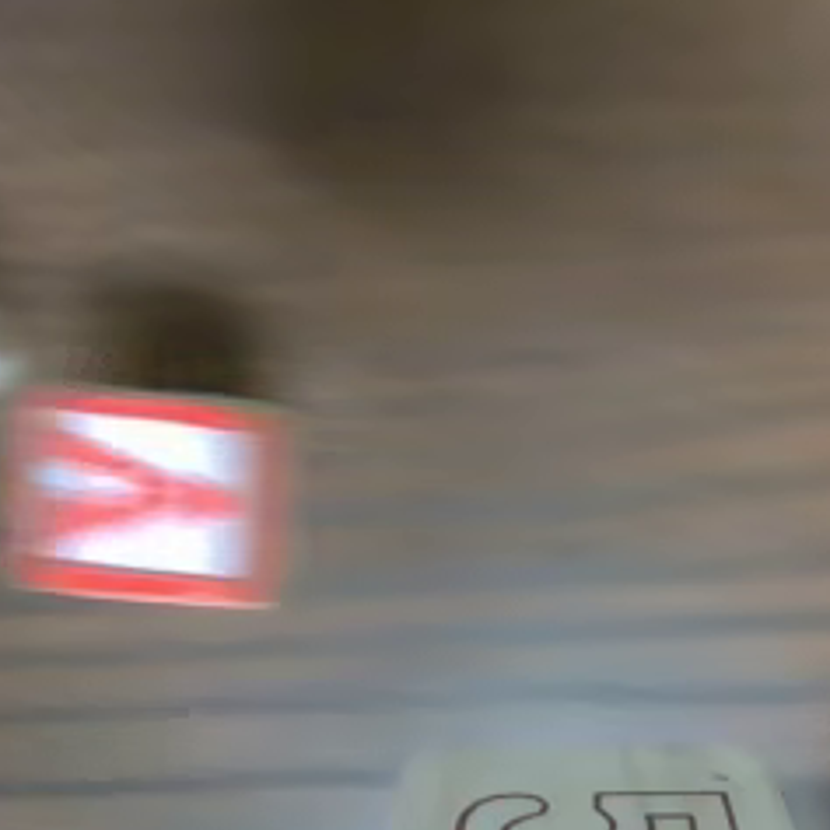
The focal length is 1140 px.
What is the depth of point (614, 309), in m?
0.199
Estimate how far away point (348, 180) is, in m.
0.191
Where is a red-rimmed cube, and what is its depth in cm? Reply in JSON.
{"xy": [152, 471], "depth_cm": 16.5}
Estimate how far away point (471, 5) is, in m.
0.189
